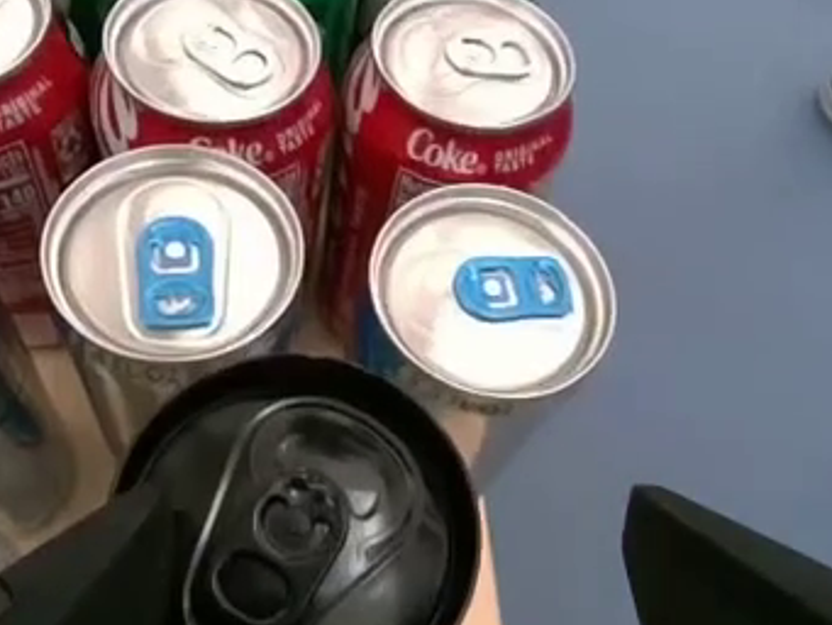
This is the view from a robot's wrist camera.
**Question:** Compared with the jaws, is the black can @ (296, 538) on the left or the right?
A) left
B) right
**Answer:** A

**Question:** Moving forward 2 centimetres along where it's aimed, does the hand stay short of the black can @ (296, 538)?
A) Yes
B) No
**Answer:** B

